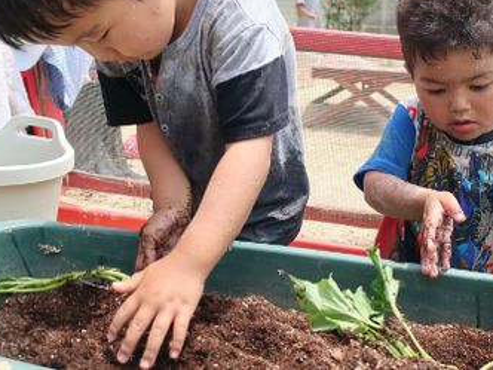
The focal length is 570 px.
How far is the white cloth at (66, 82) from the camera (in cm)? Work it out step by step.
Opposite edges: (64, 46), (64, 112)
True size ≈ 30.2 cm
Apparent size = 112 − 46 = 66 px
Distance = focal length × true size / apparent size = 570 × 30.2 / 66 = 260.8 cm
